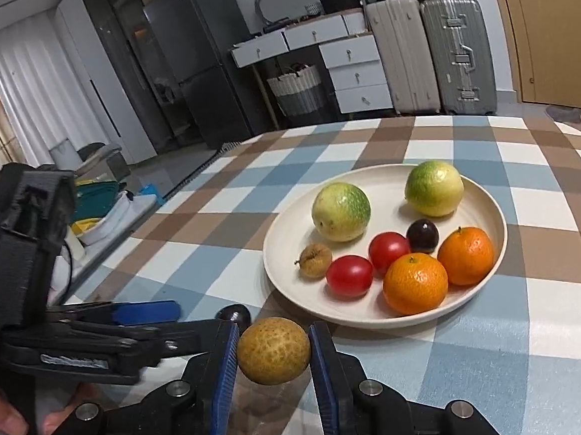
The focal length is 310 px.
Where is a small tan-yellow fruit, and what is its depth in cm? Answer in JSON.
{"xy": [274, 350], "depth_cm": 10.9}
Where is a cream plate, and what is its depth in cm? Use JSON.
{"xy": [493, 205], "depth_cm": 19.4}
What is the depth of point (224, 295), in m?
0.27
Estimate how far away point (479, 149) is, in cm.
31.2
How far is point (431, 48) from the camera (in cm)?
123.2
